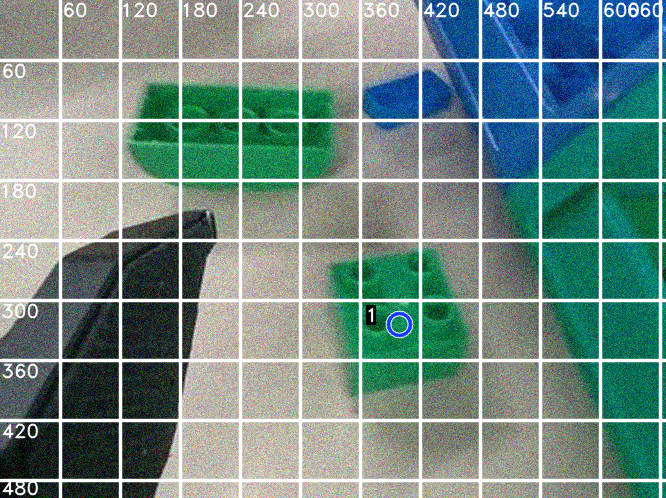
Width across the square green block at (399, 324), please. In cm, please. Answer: approximately 3.1 cm
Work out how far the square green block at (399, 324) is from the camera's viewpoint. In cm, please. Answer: approximately 18.2 cm
